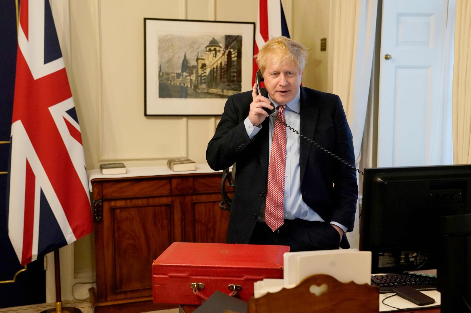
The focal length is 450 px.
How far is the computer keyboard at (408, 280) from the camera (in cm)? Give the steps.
Edge pixels: (371, 284), (436, 279)
Actual size ≈ 25.1 cm
Apparent size = √((436 − 371)² + (284 − 279)²) = 65 px
Depth = focal length × actual size ÷ apparent size = 450 × 25.1 ÷ 65 = 173.8 cm
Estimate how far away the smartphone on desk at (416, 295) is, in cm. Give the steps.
Edge pixels: (396, 287), (431, 304)
Actual size ≈ 13.6 cm
Apparent size = √((431 − 396)² + (304 − 287)²) = 39 px
Depth = focal length × actual size ÷ apparent size = 450 × 13.6 ÷ 39 = 156.9 cm
